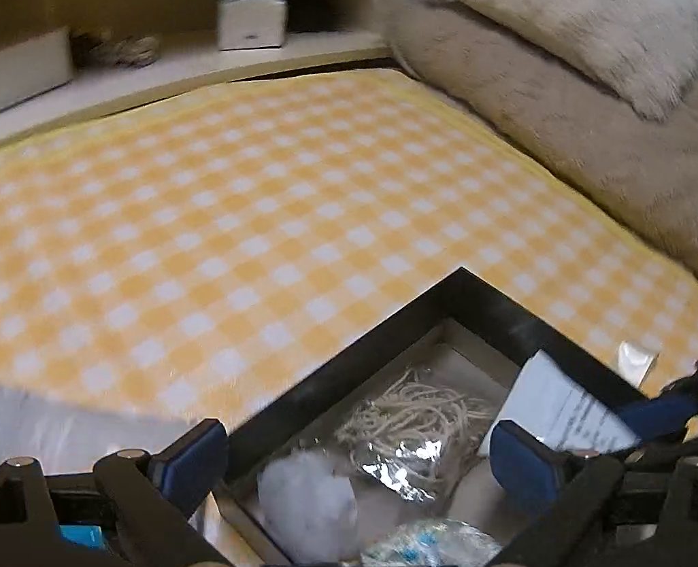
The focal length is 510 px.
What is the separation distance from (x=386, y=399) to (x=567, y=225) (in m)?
0.315

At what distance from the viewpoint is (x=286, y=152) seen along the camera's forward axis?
19.70 inches

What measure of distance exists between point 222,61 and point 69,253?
1.240 ft

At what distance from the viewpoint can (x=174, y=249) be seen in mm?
384

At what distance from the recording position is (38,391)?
0.907 ft

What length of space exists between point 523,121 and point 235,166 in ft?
1.127

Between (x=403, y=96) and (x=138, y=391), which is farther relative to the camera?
(x=403, y=96)

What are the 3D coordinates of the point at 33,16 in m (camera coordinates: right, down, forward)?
(-0.414, -0.357, 0.504)

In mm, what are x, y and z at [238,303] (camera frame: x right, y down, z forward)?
(-78, 14, 354)

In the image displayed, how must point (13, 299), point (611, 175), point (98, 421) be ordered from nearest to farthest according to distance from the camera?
point (98, 421) < point (13, 299) < point (611, 175)

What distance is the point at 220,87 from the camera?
581mm

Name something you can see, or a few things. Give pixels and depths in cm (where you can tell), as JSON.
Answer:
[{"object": "crinkly cord bag", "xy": [415, 426]}, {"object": "shelf", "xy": [88, 39], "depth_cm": 58.6}]

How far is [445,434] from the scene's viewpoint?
0.261 meters

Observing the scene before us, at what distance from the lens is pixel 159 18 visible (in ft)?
2.284

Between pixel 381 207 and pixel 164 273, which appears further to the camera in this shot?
pixel 381 207

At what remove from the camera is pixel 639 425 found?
0.203 metres

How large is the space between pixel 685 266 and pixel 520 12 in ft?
1.228

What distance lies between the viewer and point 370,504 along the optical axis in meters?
0.252
